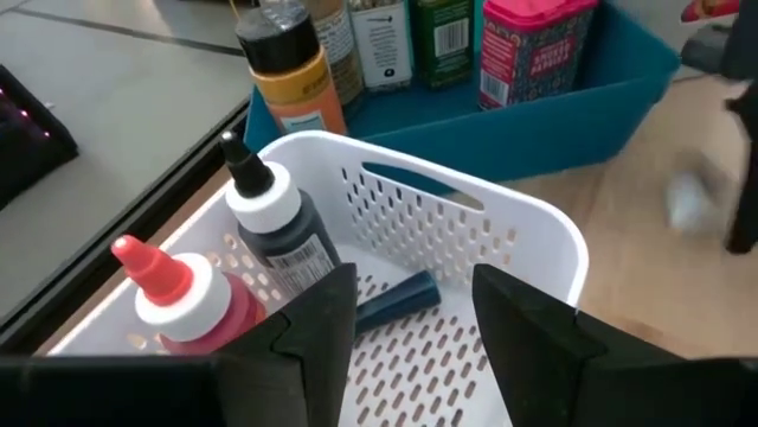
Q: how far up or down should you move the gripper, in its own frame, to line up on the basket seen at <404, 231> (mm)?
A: Move the gripper 20 mm down.
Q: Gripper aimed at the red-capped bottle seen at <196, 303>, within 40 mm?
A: No.
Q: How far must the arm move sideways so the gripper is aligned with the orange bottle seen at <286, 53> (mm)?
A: Roughly 65 mm left.
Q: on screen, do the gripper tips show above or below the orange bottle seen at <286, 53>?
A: The gripper tips appear below the orange bottle seen at <286, 53> in the frame.
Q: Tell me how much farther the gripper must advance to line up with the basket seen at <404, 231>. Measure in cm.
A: Approximately 9.0 cm.
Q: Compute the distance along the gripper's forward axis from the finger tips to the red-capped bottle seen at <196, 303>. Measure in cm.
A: Close to 1.0 cm.
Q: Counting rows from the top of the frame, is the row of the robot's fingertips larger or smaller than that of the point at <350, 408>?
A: The row number is smaller for the robot's fingertips.
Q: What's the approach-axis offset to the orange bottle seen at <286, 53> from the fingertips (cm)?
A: The orange bottle seen at <286, 53>: 13.6 cm.
